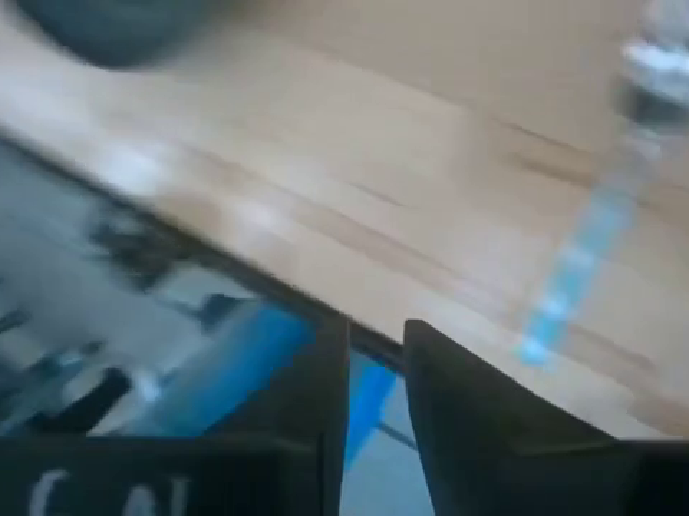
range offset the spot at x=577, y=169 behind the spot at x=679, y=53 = 43 mm
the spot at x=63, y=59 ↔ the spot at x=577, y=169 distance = 356 mm
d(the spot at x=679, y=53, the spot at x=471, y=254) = 136 mm
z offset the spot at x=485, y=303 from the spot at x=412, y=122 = 53 mm
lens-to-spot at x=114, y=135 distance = 367 mm
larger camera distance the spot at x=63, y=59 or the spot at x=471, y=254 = the spot at x=63, y=59
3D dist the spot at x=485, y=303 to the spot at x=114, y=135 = 309 mm
